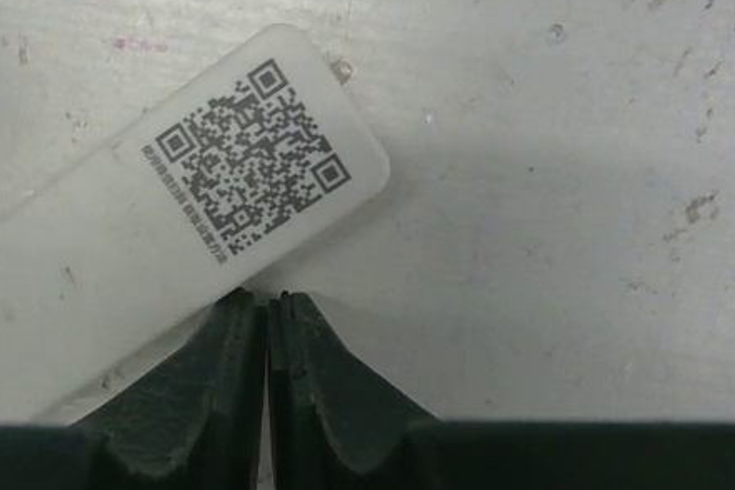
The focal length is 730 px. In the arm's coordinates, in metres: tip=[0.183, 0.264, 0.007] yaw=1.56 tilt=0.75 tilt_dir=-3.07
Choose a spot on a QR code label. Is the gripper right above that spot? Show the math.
QR code label: pixel (247, 165)
Spot straight below the gripper: (265, 304)
Offset right in the picture ≈ -0.002 m
Offset up in the picture ≈ 0.030 m
Picture right, in the arm's axes = (cos(yaw), sin(yaw)) = (cos(1.56), sin(1.56)) = (0.011, 1.000)
Picture up, in the arm's axes = (-sin(yaw), cos(yaw)) = (-1.000, 0.011)
Move = offset right × picture right + offset up × picture up = -0.002 × (0.011, 1.000) + 0.030 × (-1.000, 0.011) = (-0.030, -0.002) m
New position = tip + move = (0.183, 0.264) + (-0.030, -0.002) = (0.153, 0.262) m
Length of the move = √((-0.030)² + (-0.002)²) = 0.030 m
Lined up (within 0.02 m)? 0.030 ≥ 0.02, so no
